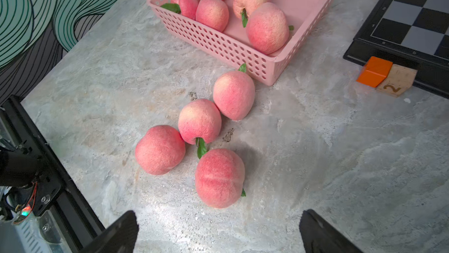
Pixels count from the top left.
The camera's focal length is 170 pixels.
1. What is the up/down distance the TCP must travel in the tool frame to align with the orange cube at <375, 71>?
4.1 centimeters up.
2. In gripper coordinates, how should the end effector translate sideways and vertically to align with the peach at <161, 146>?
8.4 centimeters left; 5.6 centimeters down.
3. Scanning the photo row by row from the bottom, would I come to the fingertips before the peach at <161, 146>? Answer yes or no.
Yes.
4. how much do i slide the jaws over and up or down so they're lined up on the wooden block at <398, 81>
26.9 centimeters right; 3.1 centimeters up.
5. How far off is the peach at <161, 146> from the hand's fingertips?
18.4 centimeters.
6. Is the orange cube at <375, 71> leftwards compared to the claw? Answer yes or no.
No.
